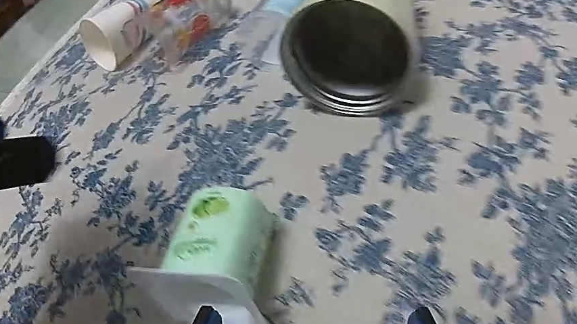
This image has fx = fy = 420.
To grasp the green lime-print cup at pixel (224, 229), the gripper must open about 4.7cm.
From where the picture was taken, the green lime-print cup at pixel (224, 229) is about 19.7cm away.
